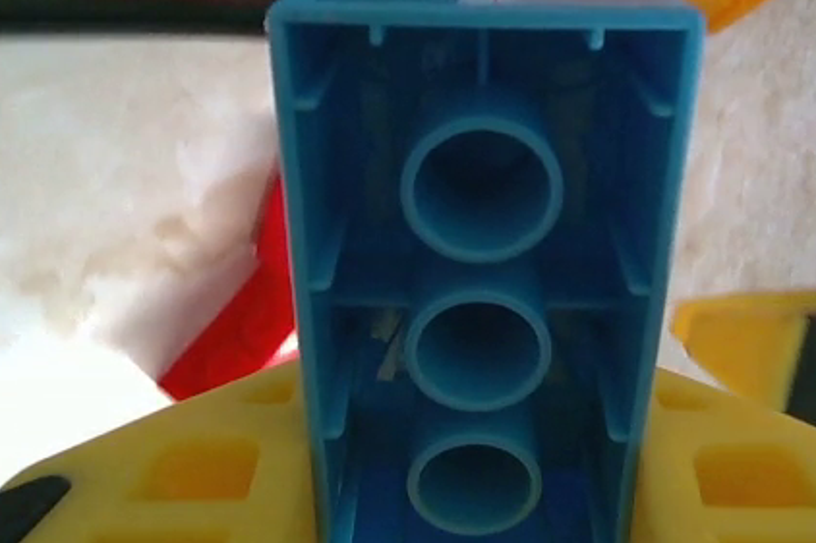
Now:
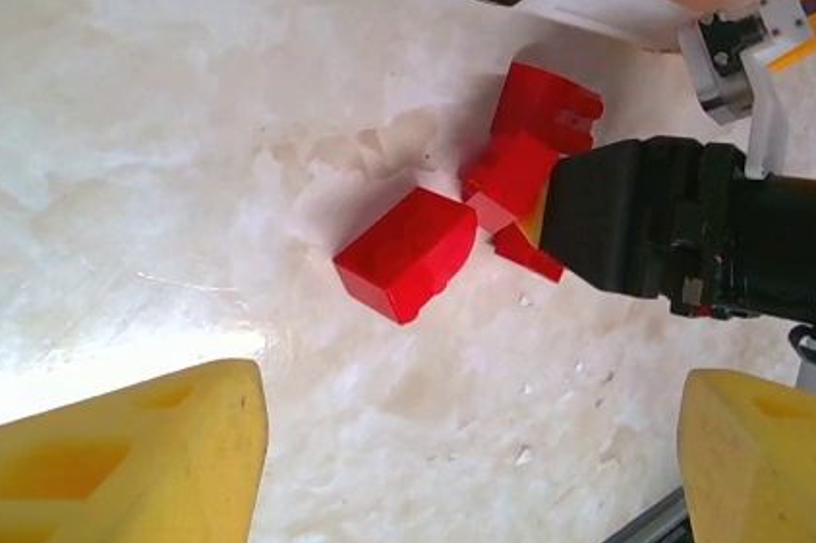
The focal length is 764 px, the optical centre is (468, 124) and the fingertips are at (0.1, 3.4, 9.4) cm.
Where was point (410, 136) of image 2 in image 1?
[237, 206]
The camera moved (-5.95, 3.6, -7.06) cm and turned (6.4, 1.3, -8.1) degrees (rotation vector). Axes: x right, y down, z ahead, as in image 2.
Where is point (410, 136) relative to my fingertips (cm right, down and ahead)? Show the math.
In image 1: (237, 206)
Lens distortion: small
Without the rotation = (237, 206) rotated by (-6.4, -1.3, 8.1) degrees = (198, 259)
Shift in x = 198 − 410 = -212 px
Pixels from centre = 198 − 468 = -270 px
Depth = (focal length × move right − pixels from centre × move ahead) / shift = (764 × (-5.95) − (-270) × (-7.06)) / (-212) = (-4545.8 − 1906.2) / (-212) = -6452 / (-212) = 30.4 cm
Right of the camera = (x − centre x) × depth / focal length = (410 − 468) × 30.4 / 764 = -2.3 cm
Down from the camera = (y − centre y) × depth / focal length = (136 − 124) × 30.4 / 764 = 0.5 cm
From the fingertips = (right, down, depth) − fingertips = (-2.3, 0.5, 30.4) − (0.1, 3.4, 9.4) = (-2.4, -2.9, 21.0) cm
If I closed now, would that point be between the fingertips? no
